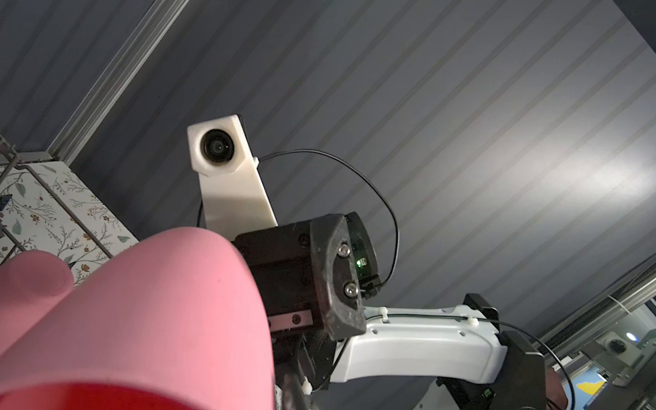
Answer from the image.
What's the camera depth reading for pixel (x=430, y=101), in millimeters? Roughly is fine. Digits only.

672

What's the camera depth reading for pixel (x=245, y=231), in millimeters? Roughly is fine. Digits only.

219

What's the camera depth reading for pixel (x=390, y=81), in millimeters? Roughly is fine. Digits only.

662

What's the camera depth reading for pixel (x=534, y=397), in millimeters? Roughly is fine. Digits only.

369

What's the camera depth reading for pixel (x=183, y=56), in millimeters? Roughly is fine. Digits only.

636

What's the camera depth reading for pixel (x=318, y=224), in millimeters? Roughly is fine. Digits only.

189

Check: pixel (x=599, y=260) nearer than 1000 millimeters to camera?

yes

